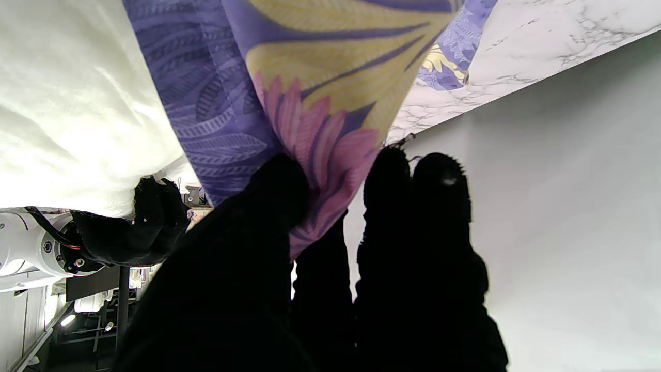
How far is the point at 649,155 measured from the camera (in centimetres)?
33.4

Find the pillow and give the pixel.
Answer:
(77, 103)

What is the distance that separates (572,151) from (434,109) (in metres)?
0.20

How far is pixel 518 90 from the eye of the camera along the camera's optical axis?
1.516 feet

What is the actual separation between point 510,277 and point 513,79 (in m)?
0.30

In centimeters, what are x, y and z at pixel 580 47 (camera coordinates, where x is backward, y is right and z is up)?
(-33.5, 31.0, 18.1)

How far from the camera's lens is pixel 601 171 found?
368 millimetres

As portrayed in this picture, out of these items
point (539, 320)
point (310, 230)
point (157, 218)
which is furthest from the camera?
point (539, 320)

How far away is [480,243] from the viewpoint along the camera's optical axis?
0.48m

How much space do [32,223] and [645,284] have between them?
748 millimetres

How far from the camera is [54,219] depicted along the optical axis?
0.33 meters

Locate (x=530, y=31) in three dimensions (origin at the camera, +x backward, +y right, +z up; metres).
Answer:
(-0.307, 0.227, 0.183)

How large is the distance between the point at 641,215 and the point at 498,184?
0.566 ft

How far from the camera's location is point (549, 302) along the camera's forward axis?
1.338ft

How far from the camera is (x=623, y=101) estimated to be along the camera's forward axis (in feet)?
1.17

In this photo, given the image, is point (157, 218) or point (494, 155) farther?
point (494, 155)

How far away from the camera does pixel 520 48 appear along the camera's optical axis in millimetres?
334

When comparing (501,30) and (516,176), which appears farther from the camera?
(516,176)
